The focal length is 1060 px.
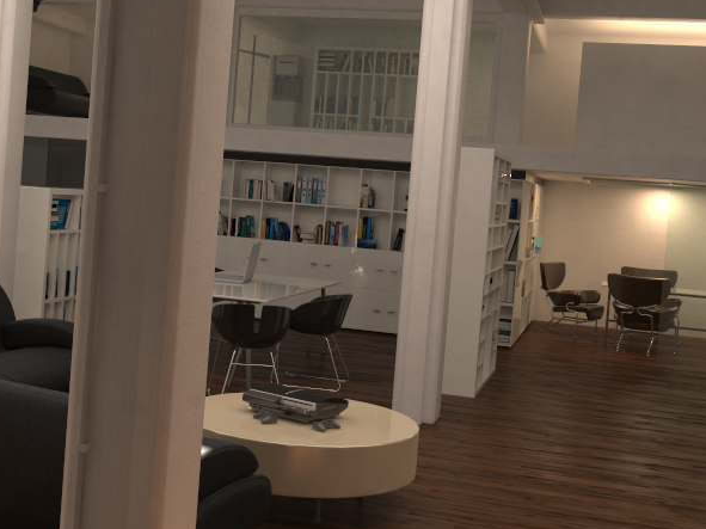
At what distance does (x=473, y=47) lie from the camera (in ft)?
53.4

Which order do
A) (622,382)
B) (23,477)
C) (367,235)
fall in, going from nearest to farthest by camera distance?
(23,477)
(622,382)
(367,235)

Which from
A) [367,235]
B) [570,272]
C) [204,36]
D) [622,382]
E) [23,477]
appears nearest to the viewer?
[204,36]

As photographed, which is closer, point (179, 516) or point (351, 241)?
point (179, 516)

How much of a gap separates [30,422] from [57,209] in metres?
8.16

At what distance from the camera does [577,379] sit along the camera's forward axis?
44.3ft

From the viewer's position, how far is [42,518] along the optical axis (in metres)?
4.77

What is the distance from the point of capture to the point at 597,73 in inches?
639

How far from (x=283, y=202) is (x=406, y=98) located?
2.53 metres

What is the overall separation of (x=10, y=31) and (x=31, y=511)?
7.44 m

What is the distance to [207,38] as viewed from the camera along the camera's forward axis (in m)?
3.82

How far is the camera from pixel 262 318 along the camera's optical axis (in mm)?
9967

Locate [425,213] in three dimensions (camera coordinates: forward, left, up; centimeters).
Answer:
(990, -68, 48)

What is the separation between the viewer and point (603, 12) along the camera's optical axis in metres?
15.6

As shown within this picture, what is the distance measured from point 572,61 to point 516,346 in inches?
249

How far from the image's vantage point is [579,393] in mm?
12453

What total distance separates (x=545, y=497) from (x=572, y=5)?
385 inches

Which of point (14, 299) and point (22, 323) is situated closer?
point (22, 323)

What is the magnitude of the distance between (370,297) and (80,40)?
9855 mm

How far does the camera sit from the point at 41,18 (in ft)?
66.3

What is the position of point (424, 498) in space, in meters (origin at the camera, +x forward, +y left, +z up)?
(7.59, -0.50, -1.65)

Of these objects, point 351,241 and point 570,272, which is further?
point 570,272

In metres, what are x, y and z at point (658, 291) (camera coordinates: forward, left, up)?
(16.15, -4.59, -0.40)
